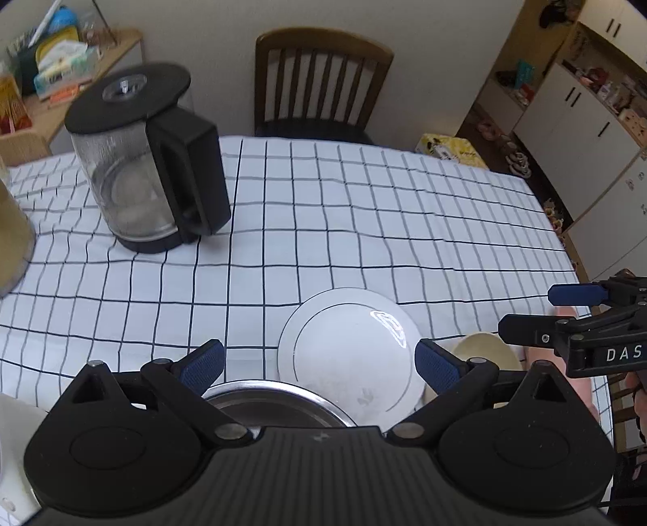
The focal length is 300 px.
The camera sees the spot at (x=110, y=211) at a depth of 25.7 cm.
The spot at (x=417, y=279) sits 36.7 cm from the camera.
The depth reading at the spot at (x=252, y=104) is 99.2 cm.
